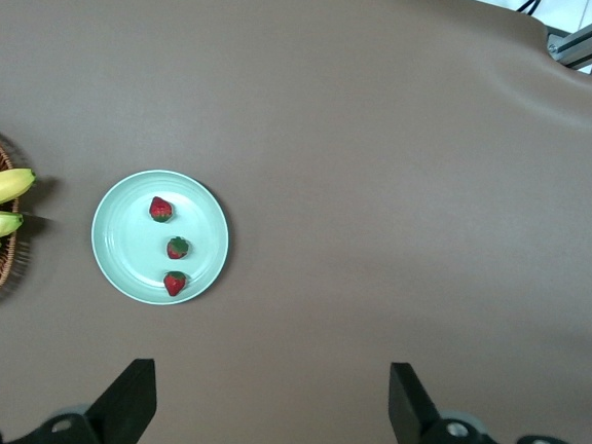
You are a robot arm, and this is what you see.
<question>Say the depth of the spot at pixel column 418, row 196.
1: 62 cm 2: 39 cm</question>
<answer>1: 62 cm</answer>
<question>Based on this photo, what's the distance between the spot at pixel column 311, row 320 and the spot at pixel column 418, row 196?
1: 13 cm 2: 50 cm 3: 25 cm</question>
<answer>3: 25 cm</answer>
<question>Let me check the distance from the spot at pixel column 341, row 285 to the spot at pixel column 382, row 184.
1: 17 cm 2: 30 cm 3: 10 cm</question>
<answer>1: 17 cm</answer>
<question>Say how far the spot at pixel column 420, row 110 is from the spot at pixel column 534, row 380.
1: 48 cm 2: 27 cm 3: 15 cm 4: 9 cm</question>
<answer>1: 48 cm</answer>
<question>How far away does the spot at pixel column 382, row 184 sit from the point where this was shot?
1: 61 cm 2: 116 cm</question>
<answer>1: 61 cm</answer>
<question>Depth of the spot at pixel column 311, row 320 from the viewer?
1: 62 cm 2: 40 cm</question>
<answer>1: 62 cm</answer>
